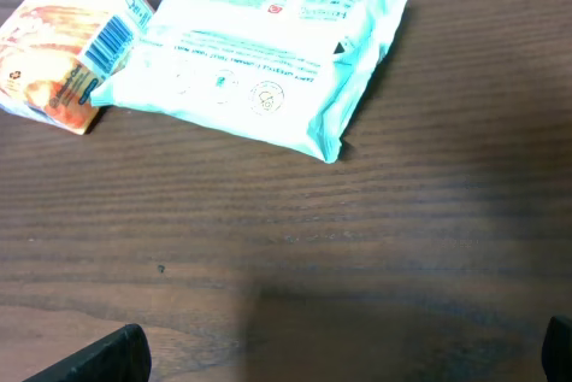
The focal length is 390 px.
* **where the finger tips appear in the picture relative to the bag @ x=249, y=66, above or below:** below
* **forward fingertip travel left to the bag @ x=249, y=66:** 8 centimetres
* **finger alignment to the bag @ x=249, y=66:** 3 centimetres left and 6 centimetres up
